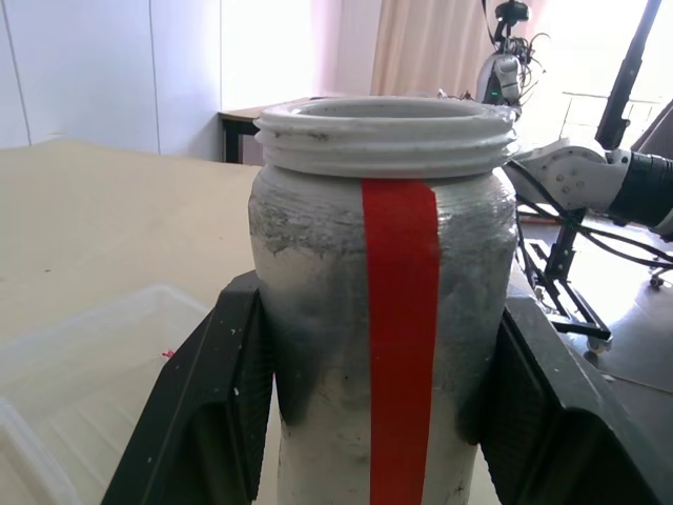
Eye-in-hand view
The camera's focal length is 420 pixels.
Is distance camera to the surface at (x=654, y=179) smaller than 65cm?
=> Yes.
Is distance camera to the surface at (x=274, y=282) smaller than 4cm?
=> No.
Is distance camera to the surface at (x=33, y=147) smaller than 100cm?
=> Yes.
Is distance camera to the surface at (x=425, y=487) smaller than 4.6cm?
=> No.
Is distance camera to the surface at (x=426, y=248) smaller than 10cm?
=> Yes.
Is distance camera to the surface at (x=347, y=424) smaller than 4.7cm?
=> No.
